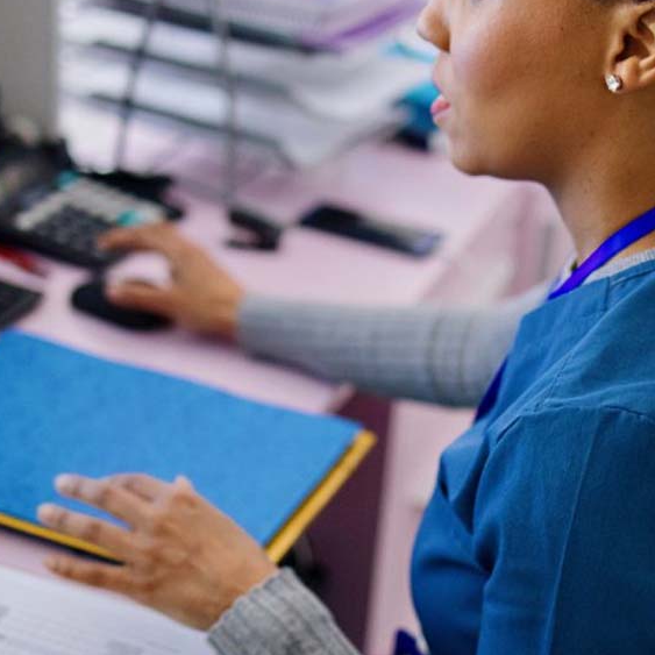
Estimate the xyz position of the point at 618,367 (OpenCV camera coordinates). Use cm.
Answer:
(18, 2, 81)

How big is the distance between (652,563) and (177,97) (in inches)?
45.6

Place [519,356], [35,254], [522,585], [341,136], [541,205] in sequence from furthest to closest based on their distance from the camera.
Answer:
[541,205]
[341,136]
[35,254]
[519,356]
[522,585]

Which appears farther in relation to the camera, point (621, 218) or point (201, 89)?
point (201, 89)

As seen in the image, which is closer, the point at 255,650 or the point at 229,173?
the point at 255,650

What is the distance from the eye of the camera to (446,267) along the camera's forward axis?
1.65m

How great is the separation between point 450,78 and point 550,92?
0.09m

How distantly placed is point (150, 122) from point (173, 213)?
177mm

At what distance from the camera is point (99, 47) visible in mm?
1722

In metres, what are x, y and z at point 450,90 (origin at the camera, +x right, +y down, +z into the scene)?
(0.09, -0.17, 0.95)

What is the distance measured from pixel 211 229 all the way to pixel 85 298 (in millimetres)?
296

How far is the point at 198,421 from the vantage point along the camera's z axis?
1174mm

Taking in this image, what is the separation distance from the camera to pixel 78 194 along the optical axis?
5.19 feet

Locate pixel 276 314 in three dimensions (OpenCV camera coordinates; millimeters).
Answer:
(-54, -14, 1359)

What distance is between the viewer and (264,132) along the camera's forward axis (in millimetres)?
1701

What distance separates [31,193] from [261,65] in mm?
376

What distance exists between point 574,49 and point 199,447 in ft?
1.60

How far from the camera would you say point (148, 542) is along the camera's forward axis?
939mm

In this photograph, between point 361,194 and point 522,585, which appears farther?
point 361,194

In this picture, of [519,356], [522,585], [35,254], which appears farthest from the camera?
[35,254]

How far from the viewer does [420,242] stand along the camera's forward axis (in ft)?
5.39

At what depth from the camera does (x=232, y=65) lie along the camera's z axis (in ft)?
5.68

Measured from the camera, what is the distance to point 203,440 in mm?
1146
